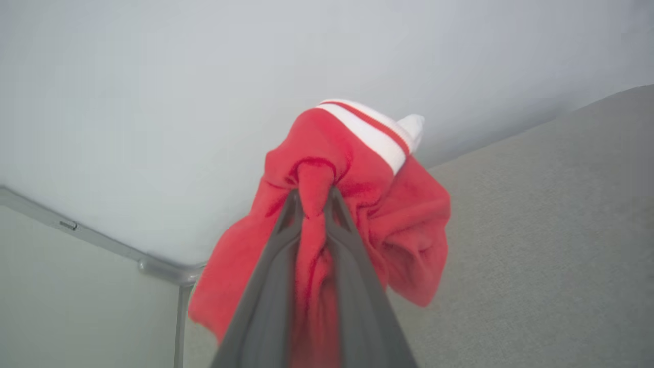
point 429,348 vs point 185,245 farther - Point 185,245
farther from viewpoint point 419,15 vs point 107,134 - Point 107,134
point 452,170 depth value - 46.9 cm
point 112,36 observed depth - 35.2 cm
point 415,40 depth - 42.5 cm
